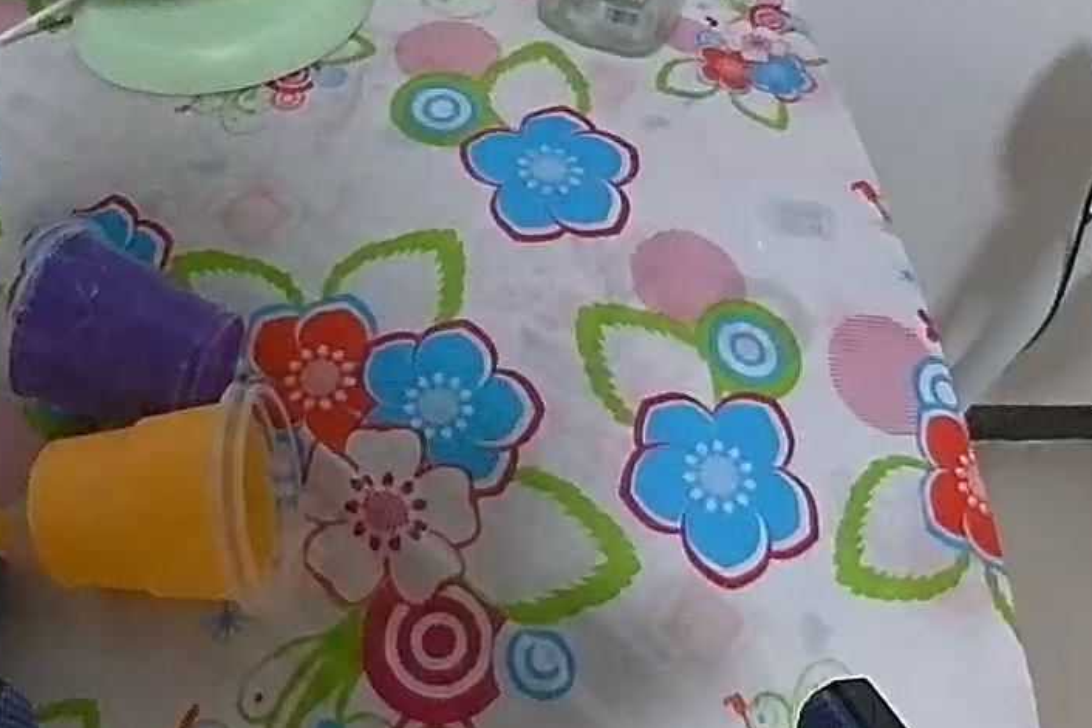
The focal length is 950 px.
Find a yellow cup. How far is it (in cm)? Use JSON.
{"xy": [186, 504], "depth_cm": 29.1}
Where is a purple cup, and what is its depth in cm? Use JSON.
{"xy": [109, 343], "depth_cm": 33.1}
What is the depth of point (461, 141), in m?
0.461
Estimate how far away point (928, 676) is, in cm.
32.1
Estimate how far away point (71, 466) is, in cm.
30.5
